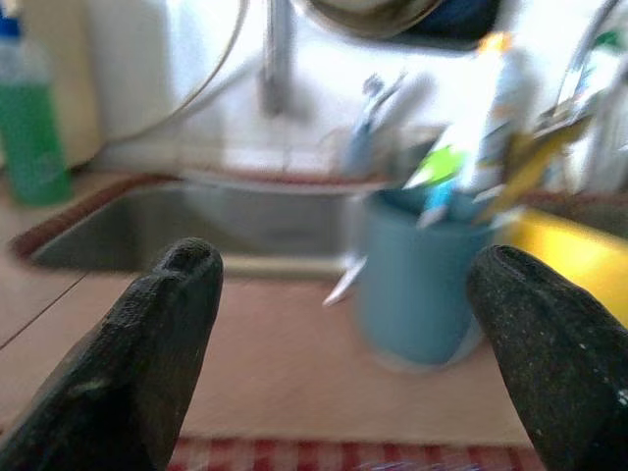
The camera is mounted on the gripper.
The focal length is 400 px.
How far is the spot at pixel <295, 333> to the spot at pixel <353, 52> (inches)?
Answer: Just about 21 in.
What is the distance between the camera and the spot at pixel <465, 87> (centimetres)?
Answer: That's 60 cm.
